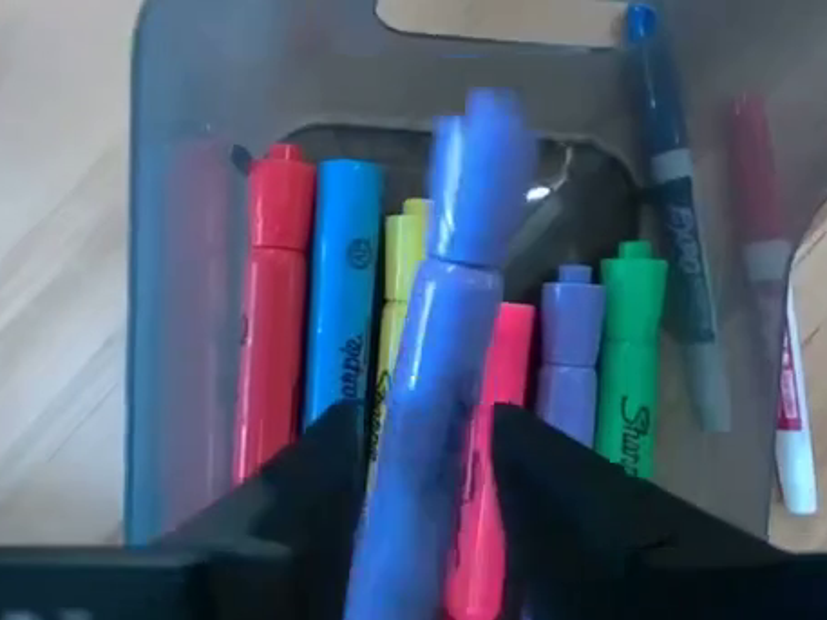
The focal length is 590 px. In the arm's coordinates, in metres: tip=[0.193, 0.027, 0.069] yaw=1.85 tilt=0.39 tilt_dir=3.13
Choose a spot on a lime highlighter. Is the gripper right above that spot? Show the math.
Lime highlighter: pixel (634, 273)
Going straight down, the gripper lands at: (435, 432)
Gap right in the picture ~ 0.065 m
Gap up in the picture ~ 0.035 m
Picture right, in the arm's axes = (cos(yaw), sin(yaw)) = (cos(1.85), sin(1.85)) = (-0.276, 0.961)
Picture up, in the arm's axes = (-sin(yaw), cos(yaw)) = (-0.961, -0.276)
Move = gap right * picture right + gap up * picture up = 0.065 * (-0.276, 0.961) + 0.035 * (-0.961, -0.276) = (-0.052, 0.053) m
Target = tip + move = (0.193, 0.027) + (-0.052, 0.053) = (0.141, 0.080) m
Distance to move = sqrt((-0.052)**2 + 0.053**2) = 0.074 m
Lined up (within 0.02 m)? 0.074 >= 0.02, so no
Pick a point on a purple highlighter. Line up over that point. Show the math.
Purple highlighter: pixel (572, 295)
Going straight down, the gripper lands at: (435, 432)
Gap right in the picture ~ 0.046 m
Gap up in the picture ~ 0.029 m
Picture right, in the arm's axes = (cos(yaw), sin(yaw)) = (cos(1.85), sin(1.85)) = (-0.276, 0.961)
Picture up, in the arm's axes = (-sin(yaw), cos(yaw)) = (-0.961, -0.276)
Move = gap right * picture right + gap up * picture up = 0.046 * (-0.276, 0.961) + 0.029 * (-0.961, -0.276) = (-0.041, 0.036) m
Target = tip + move = (0.193, 0.027) + (-0.041, 0.036) = (0.152, 0.063) m
Distance to move = sqrt((-0.041)**2 + 0.036**2) = 0.055 m
Lined up to begin with (within 0.02 m)? 0.055 >= 0.02, so no
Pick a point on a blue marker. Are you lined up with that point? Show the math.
Blue marker: pixel (348, 219)
Going straight down, the gripper lands at: (435, 432)
Gap right in the picture ~ -0.013 m
Gap up in the picture ~ 0.049 m
Picture right, in the arm's axes = (cos(yaw), sin(yaw)) = (cos(1.85), sin(1.85)) = (-0.276, 0.961)
Picture up, in the arm's axes = (-sin(yaw), cos(yaw)) = (-0.961, -0.276)
Move = gap right * picture right + gap up * picture up = -0.013 * (-0.276, 0.961) + 0.049 * (-0.961, -0.276) = (-0.044, -0.026) m
Target = tip + move = (0.193, 0.027) + (-0.044, -0.026) = (0.149, 0.001) m
Distance to move = sqrt((-0.044)**2 + (-0.026)**2) = 0.051 m
Lined up (within 0.02 m)? 0.051 >= 0.02, so no
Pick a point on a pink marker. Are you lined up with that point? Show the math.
Pink marker: pixel (476, 570)
Going straight down, the gripper lands at: (435, 432)
Gap right in the picture ~ 0.018 m
Gap up in the picture ~ -0.042 m
Picture right, in the arm's axes = (cos(yaw), sin(yaw)) = (cos(1.85), sin(1.85)) = (-0.276, 0.961)
Picture up, in the arm's axes = (-sin(yaw), cos(yaw)) = (-0.961, -0.276)
Move = gap right * picture right + gap up * picture up = 0.018 * (-0.276, 0.961) + (-0.042) * (-0.961, -0.276) = (0.035, 0.029) m
Target = tip + move = (0.193, 0.027) + (0.035, 0.029) = (0.228, 0.056) m
Distance to move = sqrt(0.035**2 + 0.029**2) = 0.045 m
Lined up (within 0.02 m)? 0.045 >= 0.02, so no
